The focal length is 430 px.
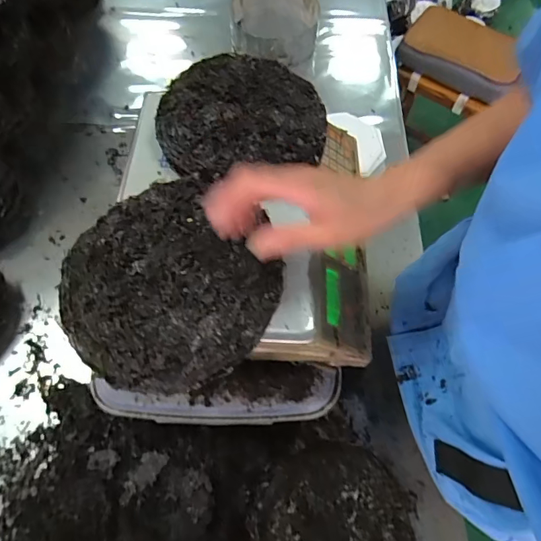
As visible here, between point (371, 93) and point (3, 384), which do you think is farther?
point (371, 93)

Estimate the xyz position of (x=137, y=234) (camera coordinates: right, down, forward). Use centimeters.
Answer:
(-13.1, -3.7, 42.6)

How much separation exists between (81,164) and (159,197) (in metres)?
0.49

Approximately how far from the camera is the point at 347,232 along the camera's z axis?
1.138ft

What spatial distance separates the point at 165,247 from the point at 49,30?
0.78 m

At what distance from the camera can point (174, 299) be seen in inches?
16.13

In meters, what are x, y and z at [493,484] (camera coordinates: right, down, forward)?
(0.192, 0.180, 0.407)

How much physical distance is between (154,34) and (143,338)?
2.800ft

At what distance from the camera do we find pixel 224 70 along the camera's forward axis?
0.53m

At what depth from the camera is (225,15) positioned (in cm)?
98.4

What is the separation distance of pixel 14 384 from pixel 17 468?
0.375ft

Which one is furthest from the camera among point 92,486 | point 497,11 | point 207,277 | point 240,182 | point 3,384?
point 497,11

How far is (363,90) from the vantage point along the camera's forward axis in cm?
94.0

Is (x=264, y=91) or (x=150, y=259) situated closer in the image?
(x=150, y=259)

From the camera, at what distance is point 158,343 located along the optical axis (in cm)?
39.7

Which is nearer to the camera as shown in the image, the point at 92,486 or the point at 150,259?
the point at 150,259

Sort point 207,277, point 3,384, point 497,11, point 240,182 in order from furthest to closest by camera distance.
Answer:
point 497,11, point 3,384, point 207,277, point 240,182

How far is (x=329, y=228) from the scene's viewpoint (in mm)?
343

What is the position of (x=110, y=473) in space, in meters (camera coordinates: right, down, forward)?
(-0.207, 0.256, 0.607)

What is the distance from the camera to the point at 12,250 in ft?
2.52

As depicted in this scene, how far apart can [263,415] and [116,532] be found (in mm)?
247

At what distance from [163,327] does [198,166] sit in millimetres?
185

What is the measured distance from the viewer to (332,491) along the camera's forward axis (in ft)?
2.02
